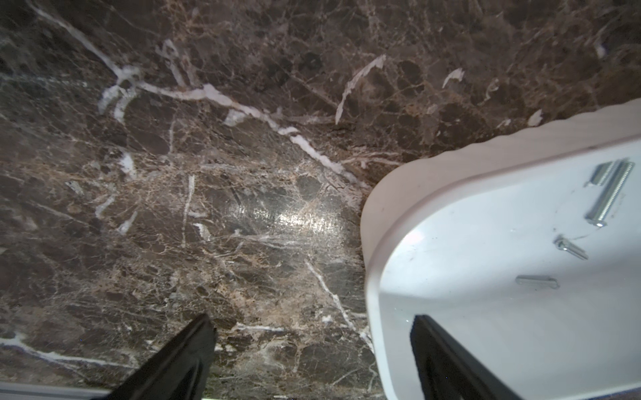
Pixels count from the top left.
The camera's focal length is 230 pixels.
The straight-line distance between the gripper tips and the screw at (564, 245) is 20.9 centimeters.
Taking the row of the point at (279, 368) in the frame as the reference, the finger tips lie above it.
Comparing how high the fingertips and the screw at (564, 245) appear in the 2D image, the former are lower.
